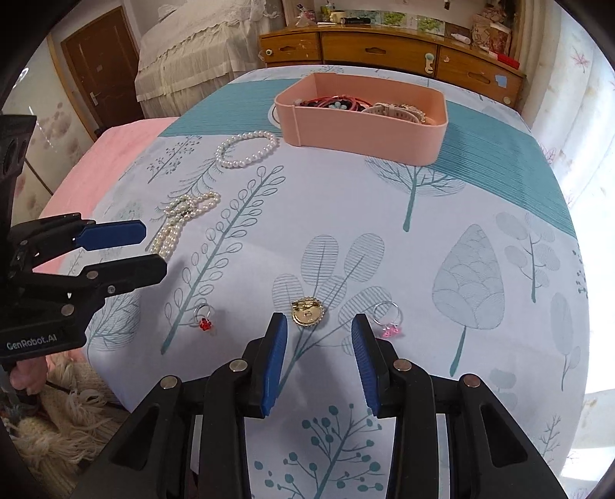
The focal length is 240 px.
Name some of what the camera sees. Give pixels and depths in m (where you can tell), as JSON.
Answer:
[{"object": "tangled pearl necklace", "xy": [173, 228]}, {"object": "gold brooch", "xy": [308, 316], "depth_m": 0.137}, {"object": "pink tray", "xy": [361, 134], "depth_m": 0.190}, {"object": "red-gem ring", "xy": [204, 321]}, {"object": "round pearl bracelet", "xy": [246, 149]}, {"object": "pink-gem ring", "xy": [390, 321]}]

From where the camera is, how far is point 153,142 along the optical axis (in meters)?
0.32

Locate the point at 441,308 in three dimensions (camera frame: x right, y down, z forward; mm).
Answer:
(79, 28, 133)

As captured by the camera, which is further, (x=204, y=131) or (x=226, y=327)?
(x=204, y=131)

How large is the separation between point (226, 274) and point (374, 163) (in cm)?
16.2

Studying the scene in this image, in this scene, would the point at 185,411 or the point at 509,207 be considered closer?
the point at 185,411

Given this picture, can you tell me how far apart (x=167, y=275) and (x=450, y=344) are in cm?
21.6

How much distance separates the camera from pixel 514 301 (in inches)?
4.95

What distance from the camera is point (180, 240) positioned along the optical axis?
0.18 metres

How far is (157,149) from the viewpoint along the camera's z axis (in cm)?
29.5

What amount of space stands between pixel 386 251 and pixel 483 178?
0.15m

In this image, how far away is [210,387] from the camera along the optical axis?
66 millimetres

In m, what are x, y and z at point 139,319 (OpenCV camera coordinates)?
(-0.149, 0.046, 0.152)

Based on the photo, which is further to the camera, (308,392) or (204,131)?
(204,131)

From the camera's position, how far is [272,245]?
0.17 metres

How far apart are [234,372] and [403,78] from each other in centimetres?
52.6

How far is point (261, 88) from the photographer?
1.165ft

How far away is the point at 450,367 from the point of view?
0.12m
